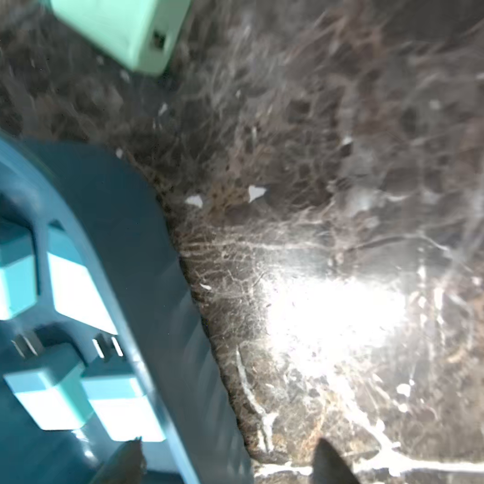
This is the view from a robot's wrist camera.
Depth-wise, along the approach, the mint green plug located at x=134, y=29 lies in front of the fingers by 5.6 centimeters.
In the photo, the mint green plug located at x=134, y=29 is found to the left of the gripper.
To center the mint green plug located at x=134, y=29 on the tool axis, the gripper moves 2.9 centimeters left and 11.0 centimeters up.
